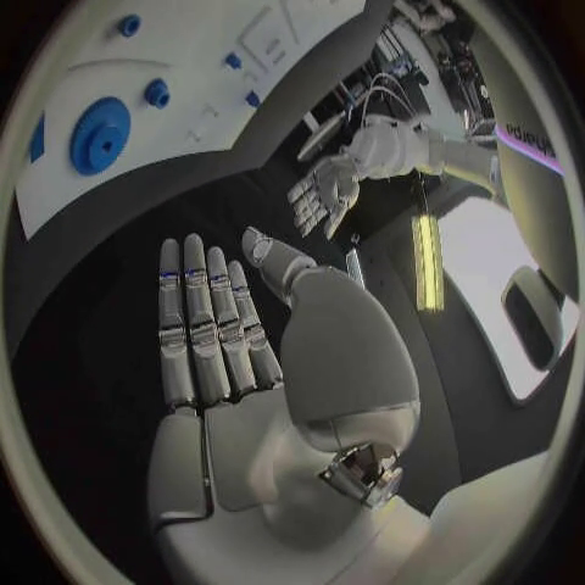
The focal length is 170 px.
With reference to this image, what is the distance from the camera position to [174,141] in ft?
0.503

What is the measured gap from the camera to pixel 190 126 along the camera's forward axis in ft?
0.515

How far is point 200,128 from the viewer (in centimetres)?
17.8
